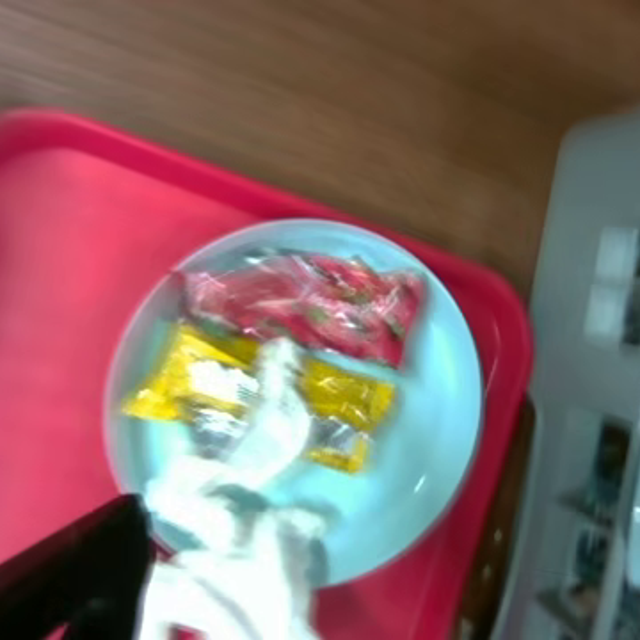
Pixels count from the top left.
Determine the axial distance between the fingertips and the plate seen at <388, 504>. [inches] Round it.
7

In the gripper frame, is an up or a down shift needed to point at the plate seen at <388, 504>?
down

